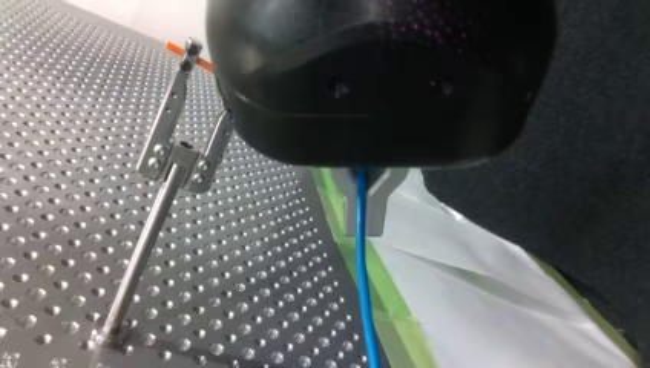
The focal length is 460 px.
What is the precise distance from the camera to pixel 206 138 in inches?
20.85

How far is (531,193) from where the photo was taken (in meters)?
0.781

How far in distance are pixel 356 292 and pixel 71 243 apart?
0.731 ft

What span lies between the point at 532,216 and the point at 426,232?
25.2cm

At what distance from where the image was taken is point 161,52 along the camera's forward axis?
727 mm

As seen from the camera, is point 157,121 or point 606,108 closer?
point 157,121

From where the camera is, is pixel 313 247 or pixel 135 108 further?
pixel 135 108

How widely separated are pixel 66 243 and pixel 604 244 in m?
0.722

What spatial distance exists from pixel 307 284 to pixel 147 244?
0.179 meters

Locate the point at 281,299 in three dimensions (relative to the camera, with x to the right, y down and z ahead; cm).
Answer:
(-3.6, 7.5, 34.6)

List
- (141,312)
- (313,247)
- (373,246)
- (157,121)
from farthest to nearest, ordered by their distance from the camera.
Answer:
(373,246)
(313,247)
(141,312)
(157,121)

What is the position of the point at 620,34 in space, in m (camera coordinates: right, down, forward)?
(0.429, -0.243, 0.690)

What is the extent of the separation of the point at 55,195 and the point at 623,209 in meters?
0.728

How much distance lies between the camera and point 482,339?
442 millimetres

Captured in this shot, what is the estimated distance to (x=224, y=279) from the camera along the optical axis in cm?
33.5

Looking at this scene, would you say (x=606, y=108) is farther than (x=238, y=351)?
Yes

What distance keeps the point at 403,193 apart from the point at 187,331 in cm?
52.9

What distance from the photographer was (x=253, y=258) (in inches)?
14.78

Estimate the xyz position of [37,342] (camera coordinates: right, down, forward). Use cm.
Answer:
(-14.3, 7.1, 22.8)

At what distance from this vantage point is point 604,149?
0.713 m

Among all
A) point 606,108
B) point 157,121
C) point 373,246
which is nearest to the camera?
point 157,121

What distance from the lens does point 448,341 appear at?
409 millimetres

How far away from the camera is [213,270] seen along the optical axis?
0.338 m
